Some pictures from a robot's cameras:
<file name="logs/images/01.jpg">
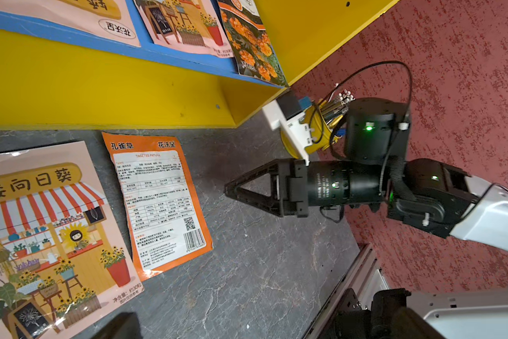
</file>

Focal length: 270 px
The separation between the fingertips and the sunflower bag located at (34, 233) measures 26.5 centimeters.
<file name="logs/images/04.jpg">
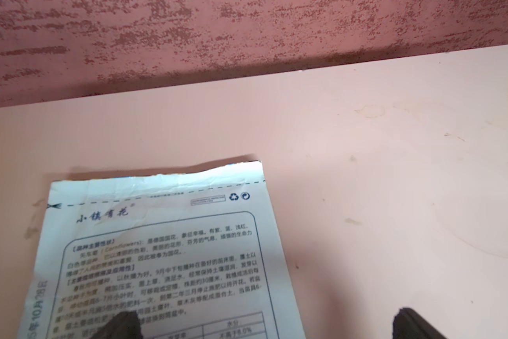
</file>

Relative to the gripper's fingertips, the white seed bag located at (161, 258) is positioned 4.5 centimeters left, 0.6 centimeters up and 2.4 centimeters forward.
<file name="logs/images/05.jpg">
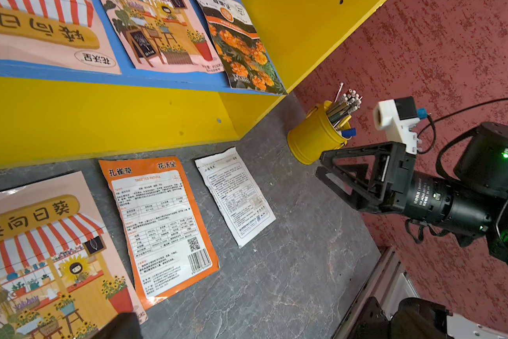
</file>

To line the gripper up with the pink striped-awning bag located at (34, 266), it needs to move 21.6 centimeters left.
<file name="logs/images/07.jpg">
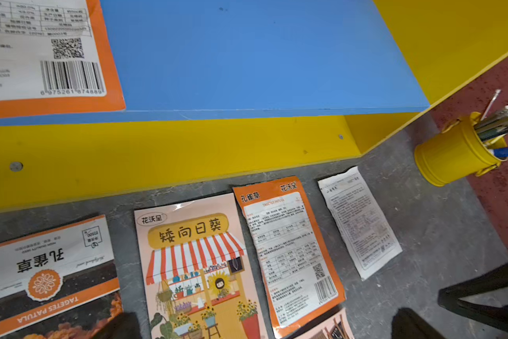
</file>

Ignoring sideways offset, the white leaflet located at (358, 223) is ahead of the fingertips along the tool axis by 26.9 centimeters.
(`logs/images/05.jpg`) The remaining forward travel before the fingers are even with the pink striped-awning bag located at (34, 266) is 12.2 centimeters.
